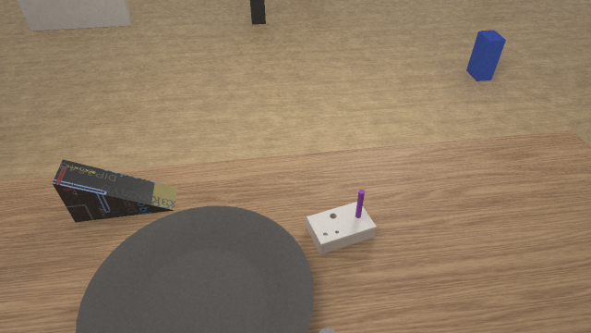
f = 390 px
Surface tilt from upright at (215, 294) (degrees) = 90 degrees
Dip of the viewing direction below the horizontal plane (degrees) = 42 degrees
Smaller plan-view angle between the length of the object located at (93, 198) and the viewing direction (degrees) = 81 degrees
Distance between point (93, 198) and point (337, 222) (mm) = 292 millimetres
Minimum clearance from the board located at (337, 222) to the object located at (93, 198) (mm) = 170 millimetres
